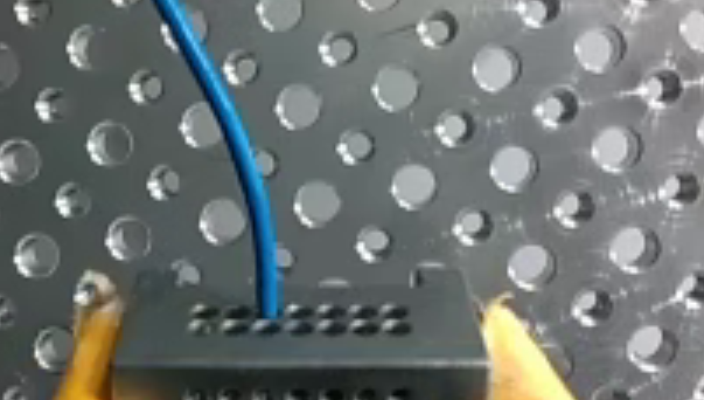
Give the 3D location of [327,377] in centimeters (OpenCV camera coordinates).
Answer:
(-0.3, 1.8, 10.7)

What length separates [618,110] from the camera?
0.21 metres

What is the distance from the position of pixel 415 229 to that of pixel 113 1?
0.08 meters

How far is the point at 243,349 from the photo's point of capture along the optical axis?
10.9 cm

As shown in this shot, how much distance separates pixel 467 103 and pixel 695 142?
4.5cm

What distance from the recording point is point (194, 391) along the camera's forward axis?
0.11 m

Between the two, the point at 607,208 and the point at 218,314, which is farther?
the point at 607,208

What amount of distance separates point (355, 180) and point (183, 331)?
0.347 ft

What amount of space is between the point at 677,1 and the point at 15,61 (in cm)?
13.3

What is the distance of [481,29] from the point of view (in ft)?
0.70

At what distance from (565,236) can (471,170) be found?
2.3 cm

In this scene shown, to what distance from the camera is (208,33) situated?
21.3 cm

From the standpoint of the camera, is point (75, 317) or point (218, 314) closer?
point (218, 314)

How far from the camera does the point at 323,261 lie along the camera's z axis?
8.51 inches

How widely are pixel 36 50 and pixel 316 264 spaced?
0.239 ft

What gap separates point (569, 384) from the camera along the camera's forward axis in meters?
0.22

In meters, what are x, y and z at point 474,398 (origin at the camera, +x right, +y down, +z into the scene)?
(0.012, 0.020, 0.108)

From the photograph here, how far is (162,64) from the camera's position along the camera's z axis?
214 millimetres

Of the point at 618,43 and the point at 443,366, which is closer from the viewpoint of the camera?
the point at 443,366

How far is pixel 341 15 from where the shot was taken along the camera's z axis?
212mm

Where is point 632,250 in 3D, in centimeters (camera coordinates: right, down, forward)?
(5.6, 1.0, 21.5)
